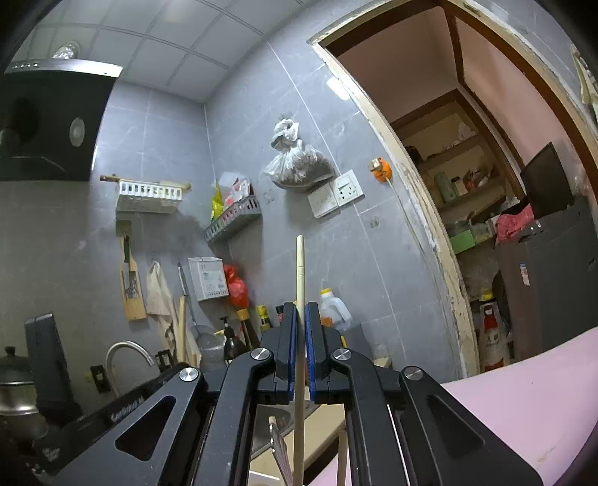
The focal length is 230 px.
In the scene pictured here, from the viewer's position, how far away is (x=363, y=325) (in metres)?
0.630

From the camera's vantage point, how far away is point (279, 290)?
82.2 centimetres

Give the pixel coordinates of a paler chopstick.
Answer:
[300, 269]

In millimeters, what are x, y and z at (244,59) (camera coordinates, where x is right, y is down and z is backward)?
(-303, -1117, -978)

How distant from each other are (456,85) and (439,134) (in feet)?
1.718

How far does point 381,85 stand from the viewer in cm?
155.7

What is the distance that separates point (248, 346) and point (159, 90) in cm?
146.4

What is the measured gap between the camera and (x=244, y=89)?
3.145 ft

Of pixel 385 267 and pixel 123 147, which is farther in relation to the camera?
pixel 123 147

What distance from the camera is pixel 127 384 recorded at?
1.522ft

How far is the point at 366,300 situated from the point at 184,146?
1087 mm

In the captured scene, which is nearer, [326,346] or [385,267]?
[326,346]

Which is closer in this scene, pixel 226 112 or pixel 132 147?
pixel 132 147

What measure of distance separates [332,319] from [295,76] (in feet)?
3.053

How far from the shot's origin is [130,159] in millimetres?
732

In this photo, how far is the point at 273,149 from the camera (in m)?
0.832

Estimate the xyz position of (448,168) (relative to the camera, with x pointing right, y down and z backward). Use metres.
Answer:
(1.254, -0.671, -1.516)

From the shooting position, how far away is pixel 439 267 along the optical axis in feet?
1.674
